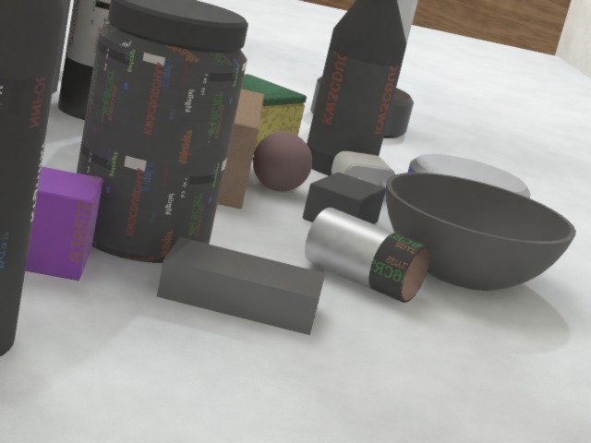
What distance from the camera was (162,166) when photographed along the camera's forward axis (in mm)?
535

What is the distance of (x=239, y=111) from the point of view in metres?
0.686

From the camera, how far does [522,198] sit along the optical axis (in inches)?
26.73

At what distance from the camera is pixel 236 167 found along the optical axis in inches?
26.14

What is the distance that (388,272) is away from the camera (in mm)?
571

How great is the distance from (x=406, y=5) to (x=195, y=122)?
0.432m

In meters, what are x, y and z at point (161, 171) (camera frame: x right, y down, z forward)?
(-0.066, -0.025, 0.536)

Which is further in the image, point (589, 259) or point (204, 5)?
point (589, 259)

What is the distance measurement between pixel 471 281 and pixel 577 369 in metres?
0.086

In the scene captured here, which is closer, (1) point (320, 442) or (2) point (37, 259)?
(1) point (320, 442)

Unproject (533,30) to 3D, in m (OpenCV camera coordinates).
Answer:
(0.720, -0.577, 3.282)

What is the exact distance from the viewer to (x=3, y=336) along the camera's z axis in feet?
1.408

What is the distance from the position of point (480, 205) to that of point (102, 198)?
0.847 feet

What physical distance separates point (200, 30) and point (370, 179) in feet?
0.864

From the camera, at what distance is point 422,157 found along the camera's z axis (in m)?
0.756

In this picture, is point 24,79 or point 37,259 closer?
point 24,79

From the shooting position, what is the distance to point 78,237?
20.07 inches
